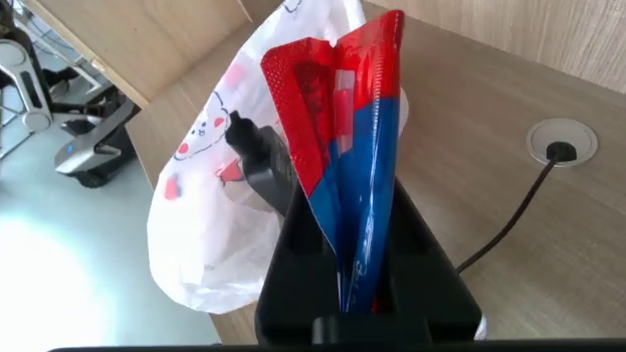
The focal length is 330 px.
From the look of it, point [19, 274] is 1.6 m from the camera.
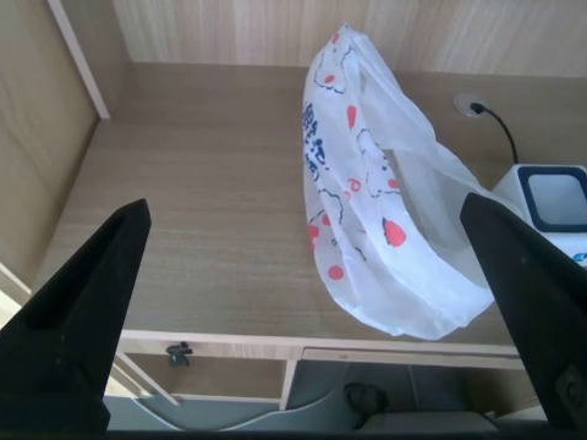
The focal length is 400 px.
From the look of it, point [369, 203] is 0.4 m from the camera.
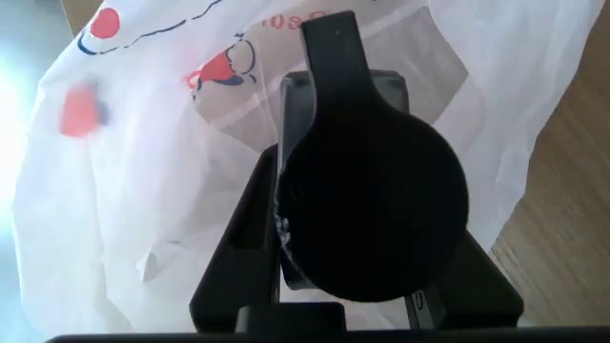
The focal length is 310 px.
From the look of it, point [520, 227] is 0.2 m from the camera.
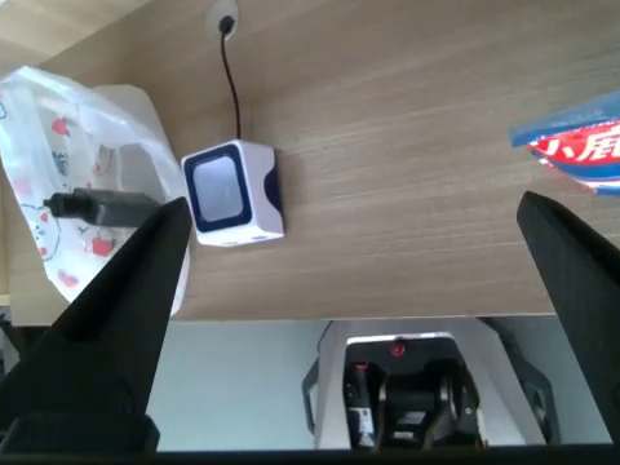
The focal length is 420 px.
From the look of it, point [146, 169] is 0.6 m from the camera.
